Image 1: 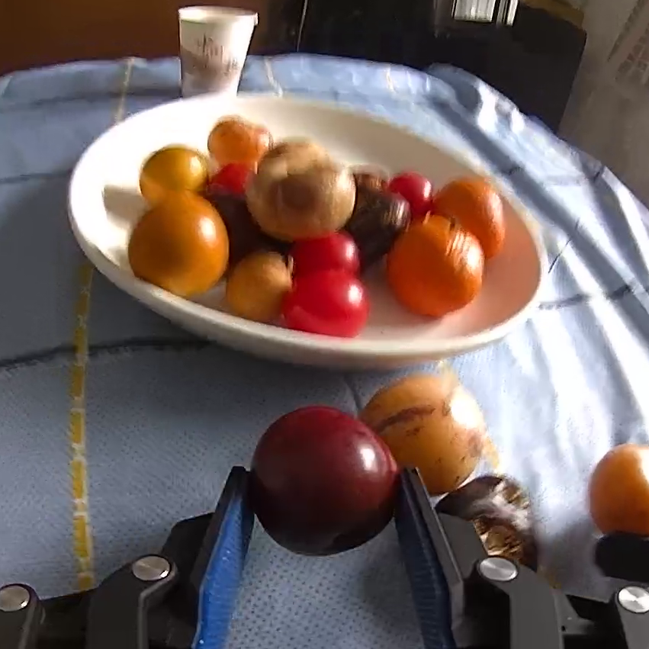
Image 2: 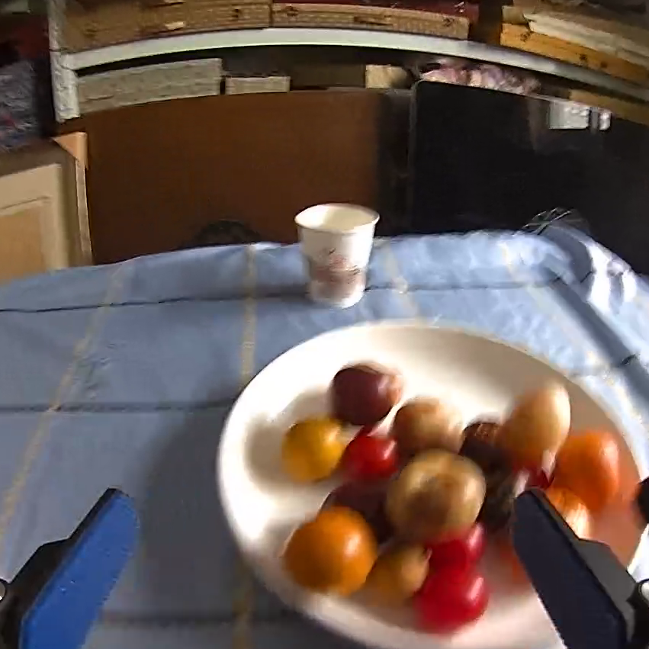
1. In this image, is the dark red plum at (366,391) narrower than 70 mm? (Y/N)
Y
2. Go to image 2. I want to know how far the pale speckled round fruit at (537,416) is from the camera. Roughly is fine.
234 mm
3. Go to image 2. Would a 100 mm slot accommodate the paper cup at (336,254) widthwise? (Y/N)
Y
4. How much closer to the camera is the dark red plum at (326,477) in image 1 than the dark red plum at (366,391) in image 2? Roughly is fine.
156 mm
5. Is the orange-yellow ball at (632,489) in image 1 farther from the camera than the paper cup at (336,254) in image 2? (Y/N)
N
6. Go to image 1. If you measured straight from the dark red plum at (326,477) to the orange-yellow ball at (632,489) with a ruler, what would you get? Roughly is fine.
106 mm
